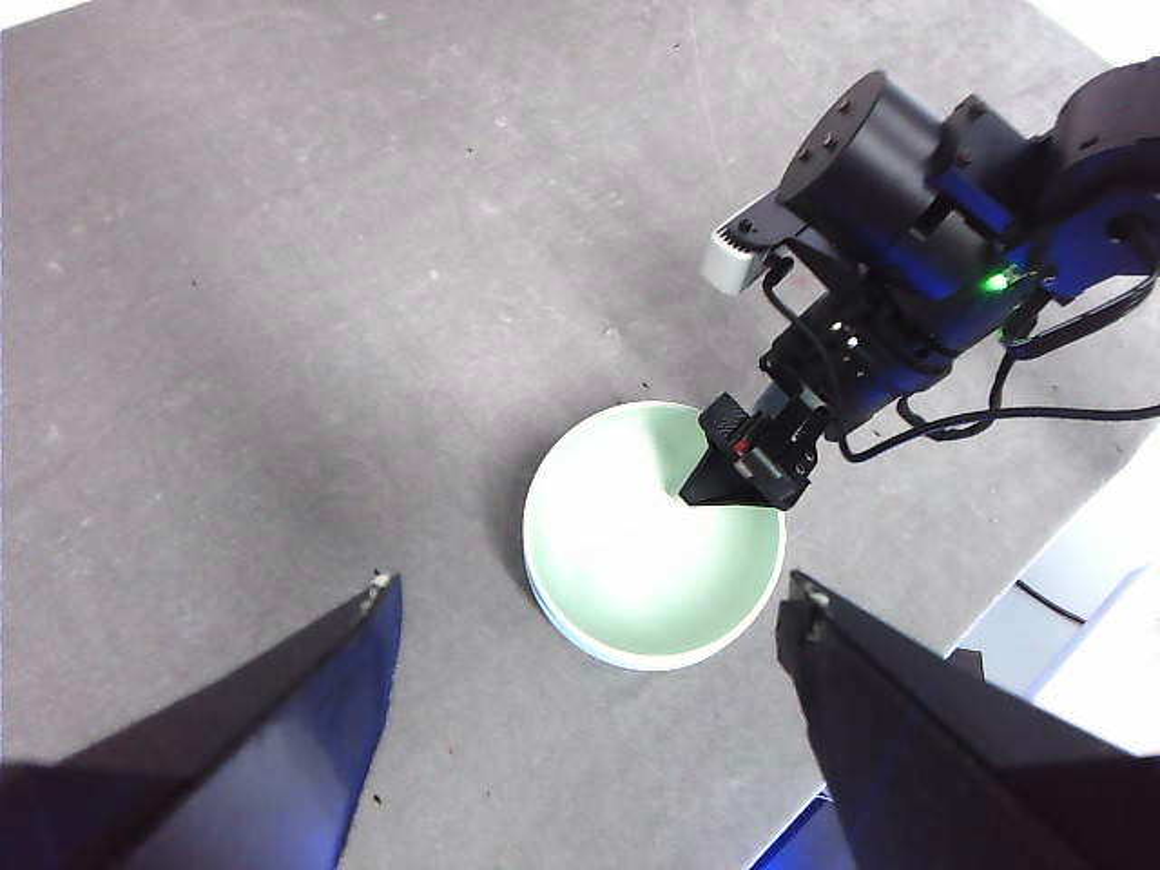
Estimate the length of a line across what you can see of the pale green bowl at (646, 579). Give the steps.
Real size ≈ 14.9 cm
Edges: (560, 440), (729, 642)
Apparent size = sqrt((729 - 560)^2 + (642 - 440)^2) = 263 px
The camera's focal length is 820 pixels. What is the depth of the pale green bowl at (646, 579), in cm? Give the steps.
Distance = focal length * real size / apparent size = 820 * 14.9 / 263 = 46.5 cm
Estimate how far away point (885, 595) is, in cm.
52.7
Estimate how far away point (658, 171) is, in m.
0.674
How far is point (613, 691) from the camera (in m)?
0.475
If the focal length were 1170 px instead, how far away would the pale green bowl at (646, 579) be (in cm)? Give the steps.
Distance = focal length * real size / apparent size = 1170 * 14.9 / 263 = 66.3 cm
